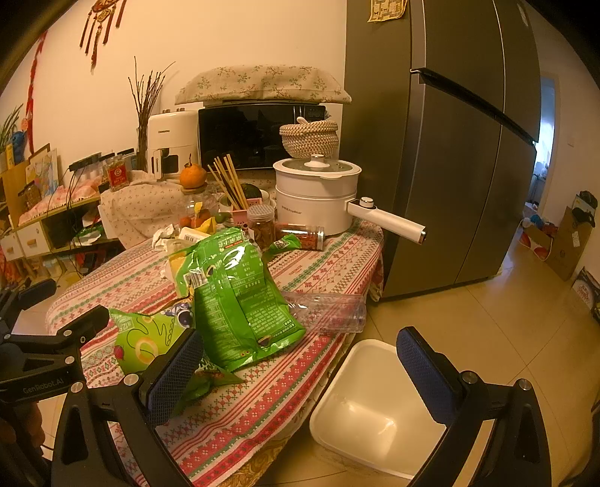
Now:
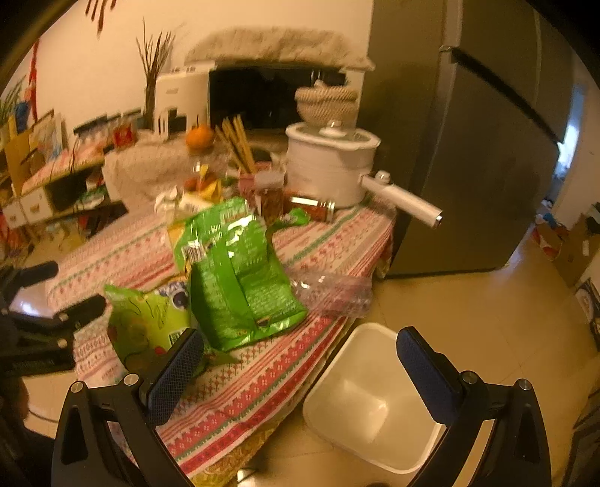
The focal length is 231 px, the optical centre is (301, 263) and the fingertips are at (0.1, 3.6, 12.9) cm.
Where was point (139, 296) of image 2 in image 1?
[146, 317]
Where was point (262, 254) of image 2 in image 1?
[259, 277]
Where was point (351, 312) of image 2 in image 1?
[348, 329]
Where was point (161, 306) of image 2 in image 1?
[168, 325]
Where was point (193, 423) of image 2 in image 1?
[200, 442]
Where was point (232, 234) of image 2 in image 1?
[231, 258]
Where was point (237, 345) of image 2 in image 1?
[240, 365]
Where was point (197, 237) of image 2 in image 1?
[197, 264]
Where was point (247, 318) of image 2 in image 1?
[249, 338]
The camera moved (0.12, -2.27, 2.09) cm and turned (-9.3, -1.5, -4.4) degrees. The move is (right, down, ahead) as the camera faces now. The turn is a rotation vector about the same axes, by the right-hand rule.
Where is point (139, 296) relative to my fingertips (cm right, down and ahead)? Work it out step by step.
In image 1: (146, 317)
Lens distortion: significant, but it mostly cancels in the depth
Without the rotation = (146, 317) rotated by (9.3, 1.5, 4.4) degrees = (155, 267)
Shift in y = 267 - 296 = -29 px
Pixels from centre = 267 - 263 = 4 px
Depth = (focal length × move down - pixels from centre × move ahead) / shift = (231 × (-2.27) - 4 × 2.09) / (-29) = (-524.37 - 8.36) / (-29) = -532.73 / (-29) = 18.4 cm
Right of the camera ≈ -15.8 cm
Down from the camera ≈ 3.2 cm
Offset = (right, down, depth) - fingertips = (-15.8, 3.2, 18.4) - (0.1, 3.6, 12.9) = (-15.9, -0.4, 5.5) cm
Is that point where the fingertips would close? no
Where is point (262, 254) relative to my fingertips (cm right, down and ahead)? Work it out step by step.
In image 1: (259, 277)
Lens distortion: small
Without the rotation = (259, 277) rotated by (9.3, 1.5, 4.4) degrees = (266, 236)
Shift in y = 236 - 254 = -18 px
Pixels from centre = 236 - 263 = -27 px
Depth = (focal length × move down - pixels from centre × move ahead) / shift = (231 × (-2.27) - (-27) × 2.09) / (-18) = (-524.37 - (-56.43)) / (-18) = -467.94 / (-18) = 26.0 cm
Right of the camera = (x - centre x) × depth / focal length = (262 - 301) × 26.0 / 231 = -4.4 cm
Down from the camera = (y - centre y) × depth / focal length = (254 - 263) × 26.0 / 231 = -1.0 cm
Offset = (right, down, depth) - fingertips = (-4.4, -1.0, 26.0) - (0.1, 3.6, 12.9) = (-4.5, -4.6, 13.1) cm
Is that point where the fingertips would close? no
